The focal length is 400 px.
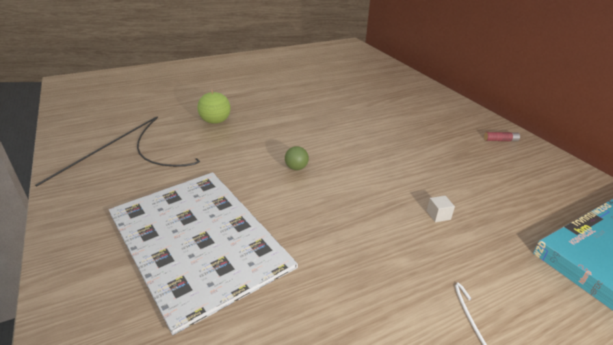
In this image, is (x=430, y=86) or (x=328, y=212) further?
(x=430, y=86)

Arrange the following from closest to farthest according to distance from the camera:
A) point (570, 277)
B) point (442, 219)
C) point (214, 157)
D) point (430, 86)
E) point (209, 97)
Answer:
point (570, 277) → point (442, 219) → point (214, 157) → point (209, 97) → point (430, 86)

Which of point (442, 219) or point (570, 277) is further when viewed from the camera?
point (442, 219)

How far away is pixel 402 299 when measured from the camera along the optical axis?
49.7cm

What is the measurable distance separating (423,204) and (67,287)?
0.514 metres

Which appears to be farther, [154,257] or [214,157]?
[214,157]

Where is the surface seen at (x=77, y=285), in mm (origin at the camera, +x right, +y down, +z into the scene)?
(-284, 140, 502)

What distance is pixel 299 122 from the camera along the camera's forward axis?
0.865m

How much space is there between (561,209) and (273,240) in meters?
0.464

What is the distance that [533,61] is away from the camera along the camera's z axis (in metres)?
0.865

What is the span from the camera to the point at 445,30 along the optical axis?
106.9 centimetres

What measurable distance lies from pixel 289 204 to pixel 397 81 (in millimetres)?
575

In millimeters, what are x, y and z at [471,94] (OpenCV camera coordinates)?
(423, -201, 1039)

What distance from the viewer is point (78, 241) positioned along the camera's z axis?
1.844 feet

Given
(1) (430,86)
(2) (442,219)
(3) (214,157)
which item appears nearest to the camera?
(2) (442,219)

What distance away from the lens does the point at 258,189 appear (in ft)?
2.199

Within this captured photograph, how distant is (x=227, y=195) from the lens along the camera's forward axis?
2.099 feet

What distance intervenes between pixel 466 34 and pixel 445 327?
0.790m

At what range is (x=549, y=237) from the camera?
556mm

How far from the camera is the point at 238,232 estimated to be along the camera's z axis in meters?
0.572

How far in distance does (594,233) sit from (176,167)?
2.158 ft

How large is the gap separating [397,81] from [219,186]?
61.3 centimetres

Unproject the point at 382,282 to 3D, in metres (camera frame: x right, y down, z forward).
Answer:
(0.097, 0.141, 0.518)
